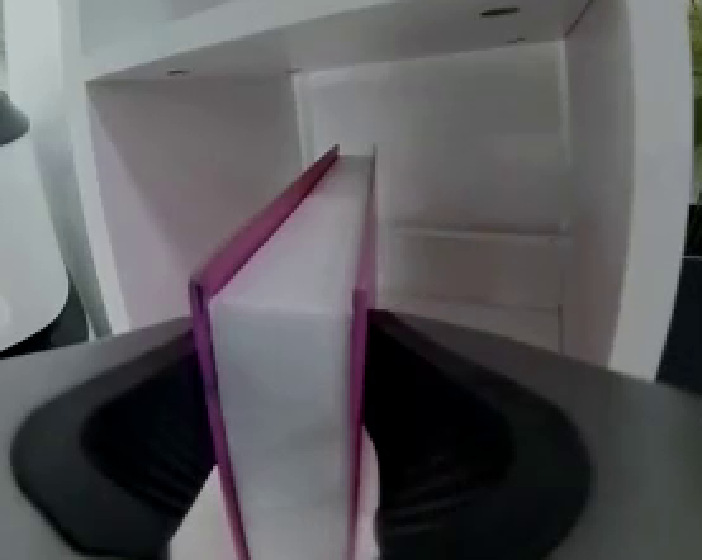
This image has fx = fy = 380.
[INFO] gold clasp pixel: no gold clasp in view
[INFO] shallower of the spot at (211, 371) and the spot at (54, 173): the spot at (211, 371)
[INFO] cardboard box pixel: not in frame
[INFO] white shelf visible: yep
